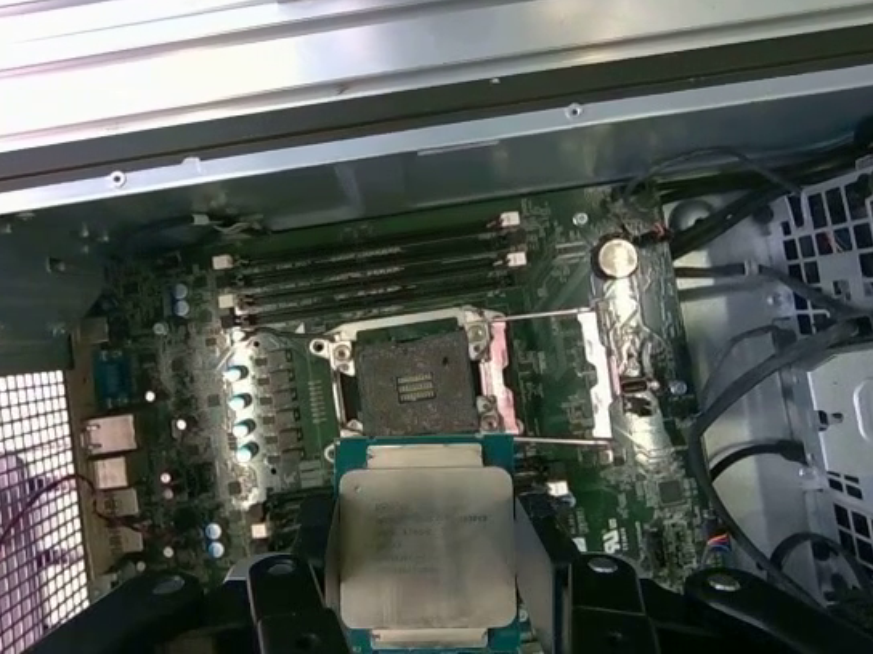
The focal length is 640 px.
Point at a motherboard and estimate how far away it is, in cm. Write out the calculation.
Position in the image: (522, 316)
Edges: (87, 446), (688, 381)
Apparent size = sqrt((688 - 87)^2 + (446 - 381)^2) = 605 px
Physical size ≈ 30.1 cm
Distance = focal length * physical size / apparent size = 640 * 30.1 / 605 = 31.8 cm
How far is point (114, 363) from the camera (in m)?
0.330
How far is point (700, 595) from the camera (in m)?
0.102
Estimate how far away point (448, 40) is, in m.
0.366
